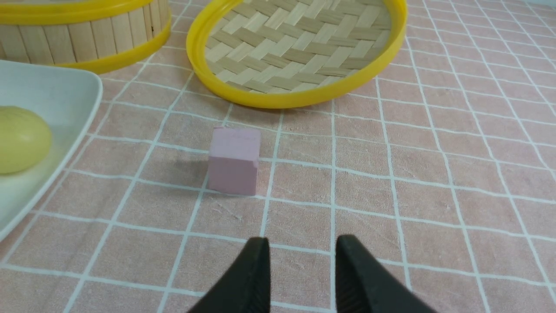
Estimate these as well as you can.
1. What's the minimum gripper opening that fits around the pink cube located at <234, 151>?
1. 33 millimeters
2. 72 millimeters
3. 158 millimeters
1
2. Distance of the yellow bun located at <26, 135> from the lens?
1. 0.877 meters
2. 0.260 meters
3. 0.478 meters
2
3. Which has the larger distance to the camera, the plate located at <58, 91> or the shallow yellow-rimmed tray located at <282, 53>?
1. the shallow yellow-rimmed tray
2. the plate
1
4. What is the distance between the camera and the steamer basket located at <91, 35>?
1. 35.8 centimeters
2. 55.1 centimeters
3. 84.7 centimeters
1
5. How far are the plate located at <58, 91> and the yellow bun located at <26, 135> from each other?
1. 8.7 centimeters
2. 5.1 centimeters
1
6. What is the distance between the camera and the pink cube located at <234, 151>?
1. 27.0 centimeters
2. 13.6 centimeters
1
